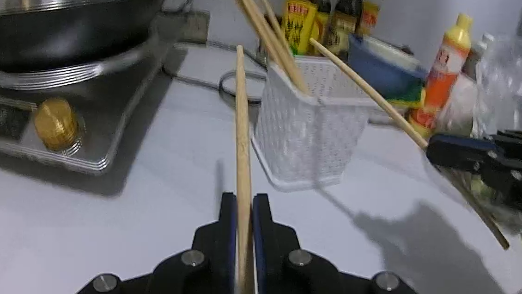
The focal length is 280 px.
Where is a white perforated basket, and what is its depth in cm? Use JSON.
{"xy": [309, 128], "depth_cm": 26.3}
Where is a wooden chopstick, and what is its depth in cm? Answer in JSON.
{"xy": [242, 118], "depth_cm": 16.1}
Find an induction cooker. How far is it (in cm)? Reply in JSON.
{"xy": [51, 109], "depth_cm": 20.8}
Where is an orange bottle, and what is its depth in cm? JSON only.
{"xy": [448, 72], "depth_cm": 37.2}
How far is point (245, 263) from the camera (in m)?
0.111
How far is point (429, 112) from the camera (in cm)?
42.1
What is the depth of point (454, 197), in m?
0.333
